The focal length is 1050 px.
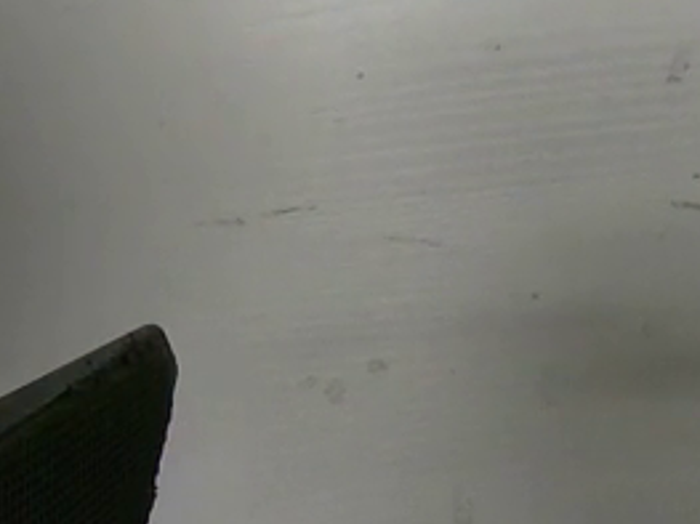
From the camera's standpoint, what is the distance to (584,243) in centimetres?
28.3

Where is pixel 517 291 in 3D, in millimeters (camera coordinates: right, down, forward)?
(48, 8, 290)

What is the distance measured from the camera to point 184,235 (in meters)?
0.30

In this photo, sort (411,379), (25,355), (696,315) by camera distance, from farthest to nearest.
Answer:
(25,355), (411,379), (696,315)

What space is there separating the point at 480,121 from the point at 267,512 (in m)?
0.14

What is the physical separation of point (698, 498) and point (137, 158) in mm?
190

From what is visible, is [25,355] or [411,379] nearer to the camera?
[411,379]

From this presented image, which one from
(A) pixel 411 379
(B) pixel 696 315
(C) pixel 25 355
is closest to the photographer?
(B) pixel 696 315

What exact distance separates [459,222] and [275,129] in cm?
5.6

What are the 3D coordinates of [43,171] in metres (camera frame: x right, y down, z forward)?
(-0.084, -0.026, 0.307)

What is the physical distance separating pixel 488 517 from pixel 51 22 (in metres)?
0.19

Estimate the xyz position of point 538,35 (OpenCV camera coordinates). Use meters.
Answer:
(0.050, -0.059, 0.268)

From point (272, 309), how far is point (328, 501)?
6.3cm

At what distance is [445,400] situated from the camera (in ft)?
1.00

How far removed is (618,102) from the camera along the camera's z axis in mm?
269

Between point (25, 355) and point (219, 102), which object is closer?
point (219, 102)

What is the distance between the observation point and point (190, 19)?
285 mm

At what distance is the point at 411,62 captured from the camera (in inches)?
10.89

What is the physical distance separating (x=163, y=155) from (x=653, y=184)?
135mm

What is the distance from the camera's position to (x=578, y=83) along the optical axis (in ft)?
0.88

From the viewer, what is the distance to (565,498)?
1.010ft

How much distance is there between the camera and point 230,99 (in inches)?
11.40
